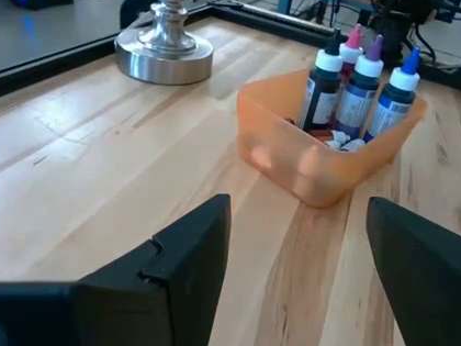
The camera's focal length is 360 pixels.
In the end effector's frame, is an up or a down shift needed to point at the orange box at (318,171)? down
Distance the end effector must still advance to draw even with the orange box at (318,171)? about 18 cm
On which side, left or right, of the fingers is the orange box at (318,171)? right
